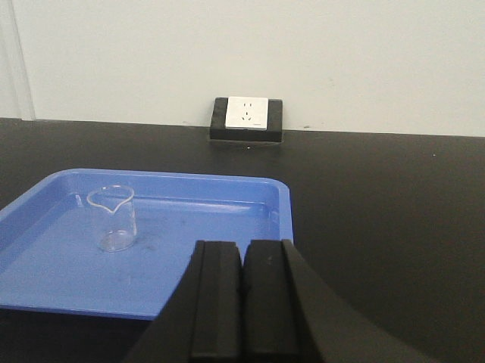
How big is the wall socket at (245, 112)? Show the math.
Physical size ≈ 8.5 cm
Endpoints: (227, 112), (268, 114)
Size in the image = √((268 - 227)² + (114 - 112)²) = 41 px
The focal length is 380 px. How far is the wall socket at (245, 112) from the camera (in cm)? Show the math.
Depth = focal length × physical size / size in the image = 380 × 8.5 / 41 = 78.8 cm
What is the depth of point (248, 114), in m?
0.782
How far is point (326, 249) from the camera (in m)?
0.432
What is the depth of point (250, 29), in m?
0.770
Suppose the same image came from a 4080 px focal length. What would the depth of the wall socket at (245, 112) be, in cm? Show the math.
Depth = focal length × physical size / size in the image = 4080 × 8.5 / 41 = 845.9 cm
